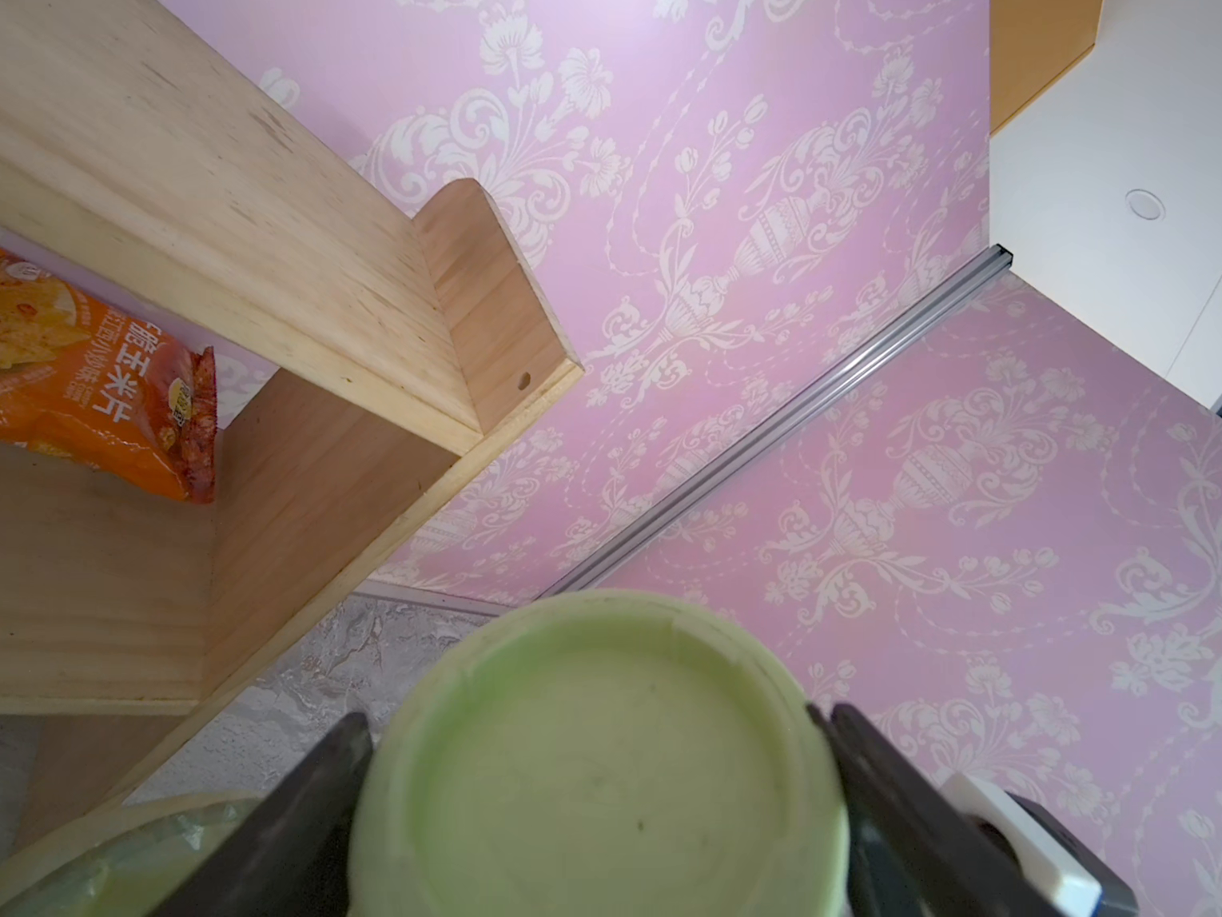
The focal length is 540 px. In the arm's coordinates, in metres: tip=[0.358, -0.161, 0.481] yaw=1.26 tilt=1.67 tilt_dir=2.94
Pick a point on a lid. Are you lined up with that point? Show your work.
Lid: pixel (604, 768)
Where the gripper would land, going straight down: (587, 744)
Error right in the picture ≈ 0.003 m
Error up in the picture ≈ -0.002 m
Picture right, in the arm's axes = (cos(yaw), sin(yaw)) = (cos(1.26), sin(1.26)) = (0.306, 0.952)
Picture up, in the arm's axes = (-sin(yaw), cos(yaw)) = (-0.952, 0.306)
Move = error right * picture right + error up * picture up = 0.003 * (0.306, 0.952) + (-0.002) * (-0.952, 0.306) = (0.003, 0.002) m
Target = tip + move = (0.358, -0.161) + (0.003, 0.002) = (0.361, -0.159) m
Length of the move = sqrt(0.003^2 + 0.002^2) = 0.004 m
Lined up (within 0.02 m)? 0.004 < 0.02, so yes
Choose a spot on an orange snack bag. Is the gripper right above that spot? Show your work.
Orange snack bag: pixel (29, 365)
Where the gripper would land, going straight down: (587, 744)
Error right in the picture ≈ -0.208 m
Error up in the picture ≈ 0.198 m
Picture right, in the arm's axes = (cos(yaw), sin(yaw)) = (cos(1.26), sin(1.26)) = (0.306, 0.952)
Picture up, in the arm's axes = (-sin(yaw), cos(yaw)) = (-0.952, 0.306)
Move = error right * picture right + error up * picture up = -0.208 * (0.306, 0.952) + 0.198 * (-0.952, 0.306) = (-0.252, -0.137) m
Target = tip + move = (0.358, -0.161) + (-0.252, -0.137) = (0.106, -0.298) m
Length of the move = sqrt((-0.252)^2 + (-0.137)^2) = 0.287 m
Lined up (within 0.02 m)? 0.287 >= 0.02, so no
